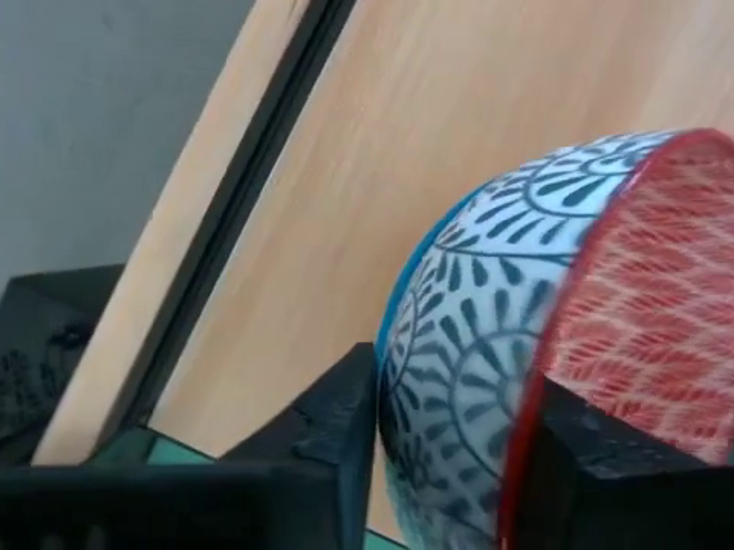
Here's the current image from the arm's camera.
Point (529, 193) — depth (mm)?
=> 87 millimeters, roughly.
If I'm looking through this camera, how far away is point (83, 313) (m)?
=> That's 0.478 meters.
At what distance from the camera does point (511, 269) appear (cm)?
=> Maybe 7.6 centimeters.
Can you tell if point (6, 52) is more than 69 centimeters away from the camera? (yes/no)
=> yes
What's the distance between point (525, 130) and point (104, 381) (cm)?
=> I'd say 20.6 centimeters.
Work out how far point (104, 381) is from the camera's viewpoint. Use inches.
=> That's 8.6 inches.
